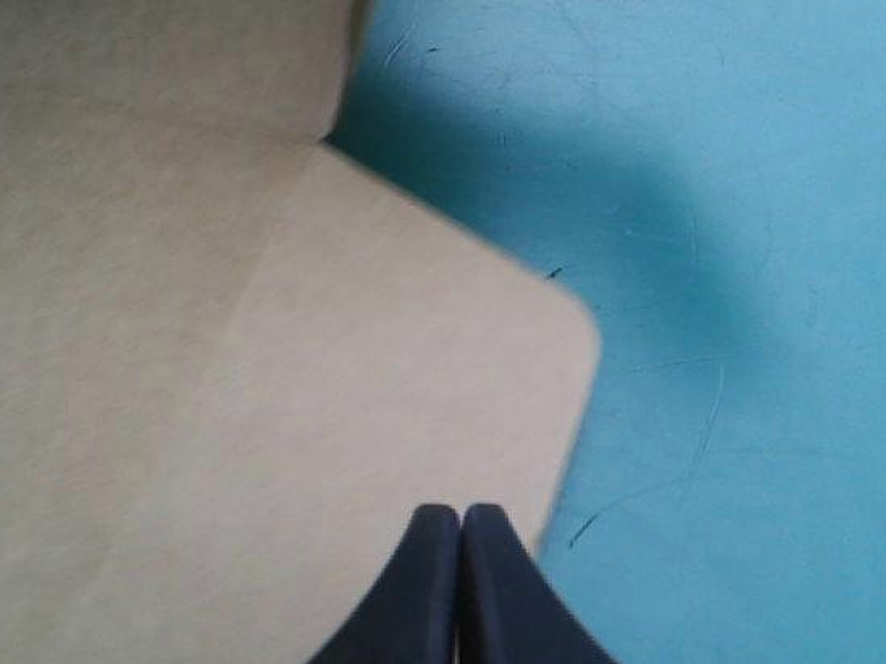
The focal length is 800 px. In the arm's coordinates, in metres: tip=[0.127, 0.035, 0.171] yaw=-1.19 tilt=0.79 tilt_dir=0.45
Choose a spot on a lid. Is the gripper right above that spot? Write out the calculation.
Lid: pixel (178, 407)
Spot straight below the gripper: (474, 626)
Error right in the picture ≈ -0.087 m
Error up in the picture ≈ 0.060 m
Picture right, in the arm's axes = (cos(yaw), sin(yaw)) = (cos(-1.19), sin(-1.19)) = (0.372, -0.928)
Picture up, in the arm's axes = (-sin(yaw), cos(yaw)) = (0.928, 0.372)
Move = error right × picture right + error up × picture up = -0.087 × (0.372, -0.928) + 0.060 × (0.928, 0.372) = (0.023, 0.103) m
Target = tip + move = (0.127, 0.035) + (0.023, 0.103) = (0.150, 0.138) m
Distance to move = √(0.023² + 0.103²) = 0.106 m
Lined up (within 0.02 m)? 0.106 ≥ 0.02, so no
